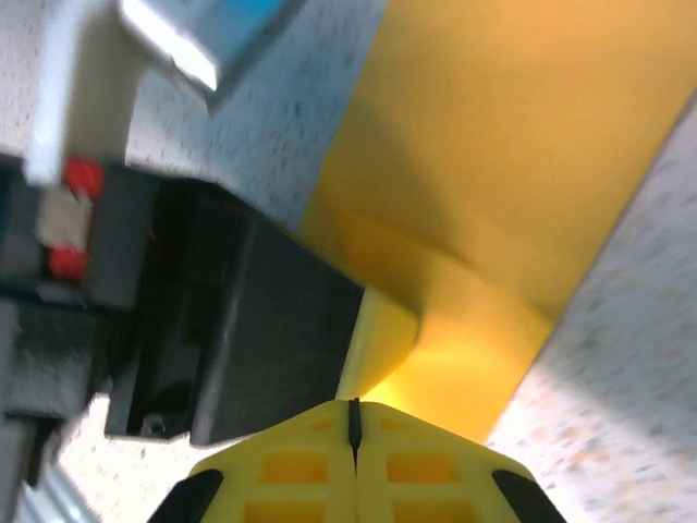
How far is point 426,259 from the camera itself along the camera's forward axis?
0.141 meters

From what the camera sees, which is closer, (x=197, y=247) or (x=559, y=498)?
(x=197, y=247)

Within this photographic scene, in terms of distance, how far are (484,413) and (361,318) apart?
57 mm

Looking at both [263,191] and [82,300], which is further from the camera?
[263,191]

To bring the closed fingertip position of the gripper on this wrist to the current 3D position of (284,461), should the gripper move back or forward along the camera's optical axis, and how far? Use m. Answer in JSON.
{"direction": "back", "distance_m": 0.022}

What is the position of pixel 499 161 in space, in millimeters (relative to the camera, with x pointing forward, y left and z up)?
(129, -45, 31)

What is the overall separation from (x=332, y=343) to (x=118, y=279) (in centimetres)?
5.3

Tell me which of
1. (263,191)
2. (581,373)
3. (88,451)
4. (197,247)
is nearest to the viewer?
(197,247)

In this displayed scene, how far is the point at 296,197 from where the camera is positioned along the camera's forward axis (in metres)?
0.168

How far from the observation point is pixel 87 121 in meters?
0.085

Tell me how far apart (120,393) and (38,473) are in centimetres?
2.4

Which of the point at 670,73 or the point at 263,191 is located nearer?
the point at 670,73

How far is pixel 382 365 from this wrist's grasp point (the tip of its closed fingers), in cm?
3.2

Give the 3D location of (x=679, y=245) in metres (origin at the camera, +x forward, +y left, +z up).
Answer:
(0.107, -0.084, 0.005)

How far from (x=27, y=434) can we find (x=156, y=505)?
0.182m

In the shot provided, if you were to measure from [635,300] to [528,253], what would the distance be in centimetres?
3.0

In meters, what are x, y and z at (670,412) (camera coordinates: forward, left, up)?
(0.110, -0.083, -0.038)

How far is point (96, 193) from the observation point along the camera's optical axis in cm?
7.1

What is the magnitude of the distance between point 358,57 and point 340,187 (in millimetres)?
47

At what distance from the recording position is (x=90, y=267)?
70 mm

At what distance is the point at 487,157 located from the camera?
5.13 inches

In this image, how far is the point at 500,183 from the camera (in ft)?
0.422

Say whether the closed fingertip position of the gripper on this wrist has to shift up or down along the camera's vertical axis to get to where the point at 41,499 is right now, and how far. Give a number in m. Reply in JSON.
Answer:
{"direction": "down", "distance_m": 0.121}

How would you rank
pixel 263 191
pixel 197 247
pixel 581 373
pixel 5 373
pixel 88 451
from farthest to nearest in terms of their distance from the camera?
pixel 88 451 > pixel 263 191 > pixel 581 373 > pixel 197 247 > pixel 5 373

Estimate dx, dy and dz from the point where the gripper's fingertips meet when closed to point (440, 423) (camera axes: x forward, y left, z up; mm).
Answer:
(48, -29, -18)

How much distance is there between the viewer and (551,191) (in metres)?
0.122

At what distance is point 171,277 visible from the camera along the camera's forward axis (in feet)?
0.327
